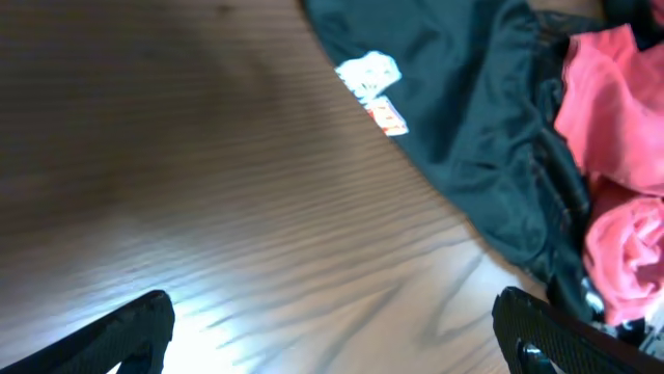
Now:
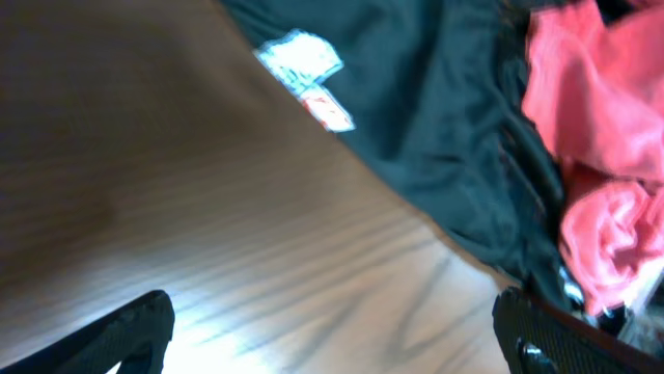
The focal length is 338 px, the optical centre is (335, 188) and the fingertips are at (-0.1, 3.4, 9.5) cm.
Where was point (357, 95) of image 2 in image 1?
[411, 104]
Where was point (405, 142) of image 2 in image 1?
[451, 147]
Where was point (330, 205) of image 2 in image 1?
[373, 200]
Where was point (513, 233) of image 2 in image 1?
[541, 237]
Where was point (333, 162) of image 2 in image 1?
[385, 162]
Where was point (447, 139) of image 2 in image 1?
[486, 148]
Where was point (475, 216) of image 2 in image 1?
[507, 220]
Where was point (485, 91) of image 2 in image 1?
[522, 107]
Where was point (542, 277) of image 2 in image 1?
[565, 284]
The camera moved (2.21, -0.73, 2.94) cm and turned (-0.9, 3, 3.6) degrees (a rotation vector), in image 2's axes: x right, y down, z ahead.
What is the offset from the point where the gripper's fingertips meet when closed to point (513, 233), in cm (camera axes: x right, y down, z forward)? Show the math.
Same point in image 1: (541, 237)
Lens distortion: small, but the parallax is too slight for a reliable depth
Estimated depth ≈ 26.8 cm
Right of the camera = (x − centre x) × depth ÷ focal length = (513 − 335) × 26.8 ÷ 338 = 14.1 cm
Down from the camera = (y − centre y) × depth ÷ focal length = (233 − 188) × 26.8 ÷ 338 = 3.6 cm
From the fingertips = (right, down, depth) − fingertips = (14.1, 3.6, 26.8) − (-0.1, 3.4, 9.5) = (14.2, 0.2, 17.3) cm
Between the fingers? no
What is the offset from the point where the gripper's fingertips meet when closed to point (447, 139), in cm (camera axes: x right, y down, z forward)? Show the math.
Same point in image 1: (486, 148)
Lens distortion: small
Corrected for the turn = (486, 148) rotated by (0.9, -3, -3.6) degrees = (463, 135)
Disparity in x = 463 − 447 = 16 px
Pixels from centre = 463 − 335 = 128 px
Depth = (focal length × move right − pixels from centre × move ahead) ÷ disparity = (338 × 2.21 − 128 × 2.94) ÷ 16 = (746.98 − 376.32) ÷ 16 = 370.66 ÷ 16 = 23.2 cm
Right of the camera = (x − centre x) × depth ÷ focal length = (447 − 335) × 23.2 ÷ 338 = 7.7 cm
Down from the camera = (y − centre y) × depth ÷ focal length = (139 − 188) × 23.2 ÷ 338 = -3.4 cm
From the fingertips = (right, down, depth) − fingertips = (7.7, -3.4, 23.2) − (-0.1, 3.4, 9.5) = (7.8, -6.8, 13.7) cm
Between the fingers? no
